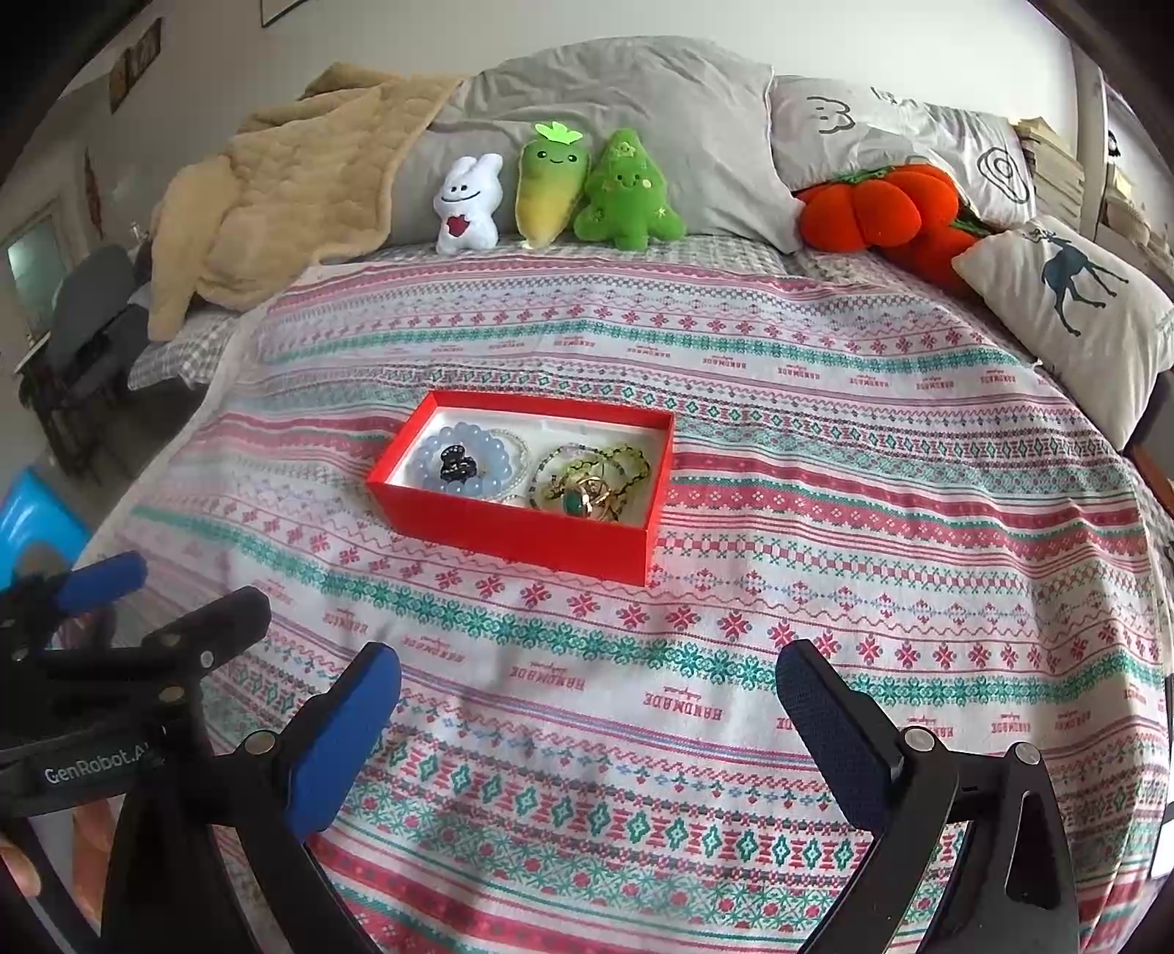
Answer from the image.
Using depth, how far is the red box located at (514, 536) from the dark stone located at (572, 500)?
42 millimeters.

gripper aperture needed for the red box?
109 millimeters.

